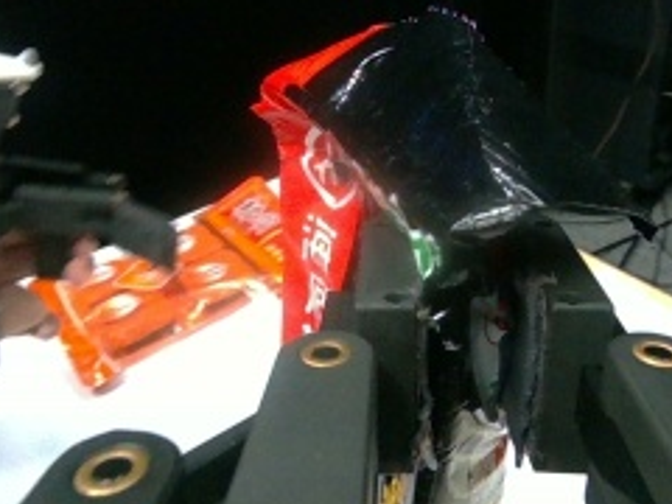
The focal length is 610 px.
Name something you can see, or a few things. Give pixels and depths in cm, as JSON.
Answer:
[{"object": "crumpled pouch", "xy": [421, 133], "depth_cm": 9.3}]

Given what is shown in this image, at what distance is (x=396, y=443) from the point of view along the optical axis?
0.080 m

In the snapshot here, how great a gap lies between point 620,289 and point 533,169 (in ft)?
1.555

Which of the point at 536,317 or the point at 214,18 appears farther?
the point at 214,18

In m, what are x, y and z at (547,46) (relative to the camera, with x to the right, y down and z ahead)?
(0.514, -0.500, 1.417)

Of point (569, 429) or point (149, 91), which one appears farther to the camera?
point (149, 91)

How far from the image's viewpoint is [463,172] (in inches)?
3.36

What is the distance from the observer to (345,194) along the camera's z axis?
12.5 cm

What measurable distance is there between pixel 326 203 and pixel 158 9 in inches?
46.00

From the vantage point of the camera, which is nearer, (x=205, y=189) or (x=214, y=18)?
(x=214, y=18)

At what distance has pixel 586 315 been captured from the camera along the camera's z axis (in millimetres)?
73

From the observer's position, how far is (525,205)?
3.06 inches

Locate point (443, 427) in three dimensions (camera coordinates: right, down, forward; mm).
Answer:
(16, 26, 90)

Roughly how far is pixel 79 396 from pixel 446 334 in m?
0.466

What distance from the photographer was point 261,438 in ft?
0.194

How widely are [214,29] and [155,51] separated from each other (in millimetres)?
132

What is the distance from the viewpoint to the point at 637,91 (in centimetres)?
146.9

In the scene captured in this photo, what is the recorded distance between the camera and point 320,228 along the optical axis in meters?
0.145
